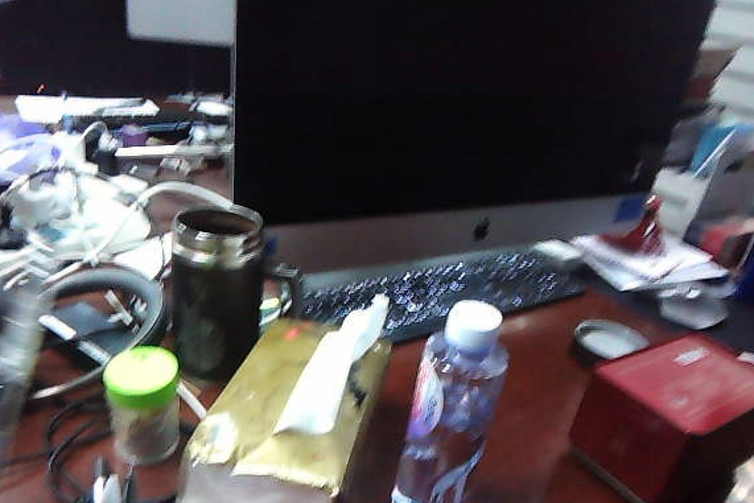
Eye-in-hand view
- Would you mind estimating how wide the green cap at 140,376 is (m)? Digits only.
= 0.052
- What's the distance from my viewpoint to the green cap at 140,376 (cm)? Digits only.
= 44.3
